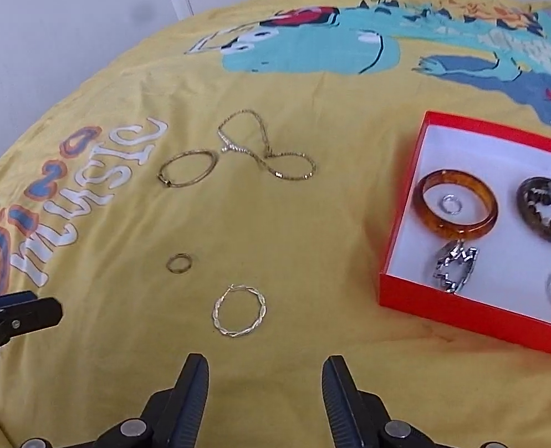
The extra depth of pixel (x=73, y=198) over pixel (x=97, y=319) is 126 millimeters.
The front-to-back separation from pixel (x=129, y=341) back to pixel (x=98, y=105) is 370 millimeters.
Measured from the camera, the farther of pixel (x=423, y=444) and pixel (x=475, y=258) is pixel (x=475, y=258).
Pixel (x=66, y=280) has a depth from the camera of 280 millimeters.
